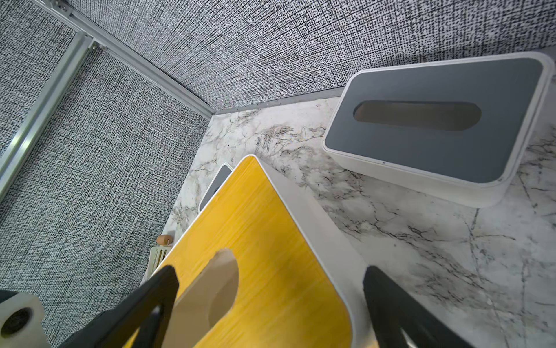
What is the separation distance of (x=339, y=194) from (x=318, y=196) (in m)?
0.04

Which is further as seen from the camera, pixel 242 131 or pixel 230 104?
pixel 230 104

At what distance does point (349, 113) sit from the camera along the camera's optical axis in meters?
0.26

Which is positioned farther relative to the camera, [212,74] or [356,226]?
[212,74]

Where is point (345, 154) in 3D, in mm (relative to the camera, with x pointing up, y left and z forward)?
(18, -94, 247)

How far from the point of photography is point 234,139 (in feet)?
1.90

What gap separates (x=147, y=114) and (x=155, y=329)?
73.7 cm

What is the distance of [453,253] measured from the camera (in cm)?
19.4

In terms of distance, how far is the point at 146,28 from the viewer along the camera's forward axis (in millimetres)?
481

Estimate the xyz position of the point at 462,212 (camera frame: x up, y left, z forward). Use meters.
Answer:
(-0.042, -0.198, 0.200)

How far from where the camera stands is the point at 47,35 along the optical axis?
1.632 feet

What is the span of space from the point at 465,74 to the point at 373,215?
0.551 feet

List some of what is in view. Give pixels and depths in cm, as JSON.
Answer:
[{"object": "yellow-lidded tissue box", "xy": [264, 241], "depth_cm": 12.1}]

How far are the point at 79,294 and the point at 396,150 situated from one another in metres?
0.91

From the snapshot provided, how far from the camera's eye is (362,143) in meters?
0.23

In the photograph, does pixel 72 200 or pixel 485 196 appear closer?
pixel 485 196

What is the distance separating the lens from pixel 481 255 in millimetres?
182

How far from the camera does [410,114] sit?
8.37 inches
